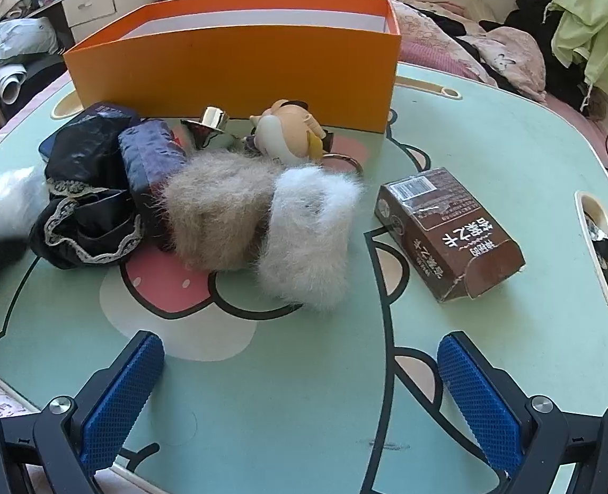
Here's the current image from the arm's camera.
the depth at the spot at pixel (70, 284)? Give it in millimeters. About 126 millimeters
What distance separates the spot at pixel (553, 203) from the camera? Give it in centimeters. About 16.1 centimeters
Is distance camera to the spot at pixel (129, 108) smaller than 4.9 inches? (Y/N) N
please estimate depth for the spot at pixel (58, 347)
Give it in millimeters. About 107 millimeters
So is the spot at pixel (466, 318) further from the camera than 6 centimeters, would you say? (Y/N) Y
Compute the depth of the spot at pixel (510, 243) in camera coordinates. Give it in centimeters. About 11.7 centimeters
